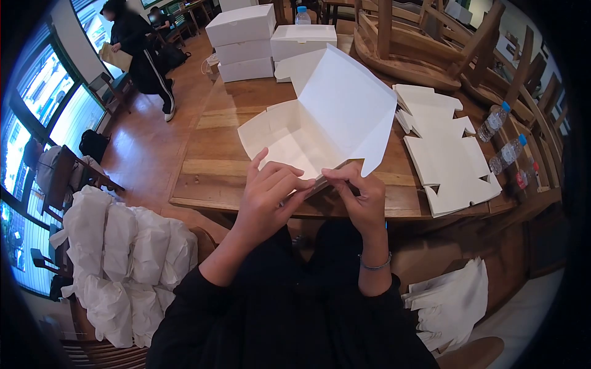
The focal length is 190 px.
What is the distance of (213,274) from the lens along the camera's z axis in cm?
27.4

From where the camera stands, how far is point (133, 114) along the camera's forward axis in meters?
1.799

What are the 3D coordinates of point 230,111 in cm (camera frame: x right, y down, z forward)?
(-14.9, -17.8, 45.4)

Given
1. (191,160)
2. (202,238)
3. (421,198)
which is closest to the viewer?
(421,198)

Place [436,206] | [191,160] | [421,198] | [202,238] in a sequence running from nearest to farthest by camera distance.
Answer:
1. [436,206]
2. [421,198]
3. [191,160]
4. [202,238]

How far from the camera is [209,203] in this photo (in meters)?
0.355

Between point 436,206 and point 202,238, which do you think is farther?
point 202,238

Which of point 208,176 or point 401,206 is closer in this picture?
point 401,206

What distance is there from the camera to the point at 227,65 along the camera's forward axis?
456mm

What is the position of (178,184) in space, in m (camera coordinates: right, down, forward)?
(-0.250, 0.010, 0.377)

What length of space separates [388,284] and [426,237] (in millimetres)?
350

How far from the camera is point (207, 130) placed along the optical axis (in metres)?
0.435

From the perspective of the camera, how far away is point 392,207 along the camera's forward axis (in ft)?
1.044

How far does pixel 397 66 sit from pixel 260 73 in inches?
16.24

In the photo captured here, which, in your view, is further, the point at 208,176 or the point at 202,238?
the point at 202,238

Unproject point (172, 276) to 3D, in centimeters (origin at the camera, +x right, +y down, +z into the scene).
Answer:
(-33.2, 27.8, 41.2)

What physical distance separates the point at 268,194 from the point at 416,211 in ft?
0.958

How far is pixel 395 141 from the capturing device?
375 mm

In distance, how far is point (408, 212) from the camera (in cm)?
31.1

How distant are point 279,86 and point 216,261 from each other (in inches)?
18.02

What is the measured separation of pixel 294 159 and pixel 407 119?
0.286m

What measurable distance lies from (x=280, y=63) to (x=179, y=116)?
166.2 cm

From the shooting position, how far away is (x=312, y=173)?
357mm
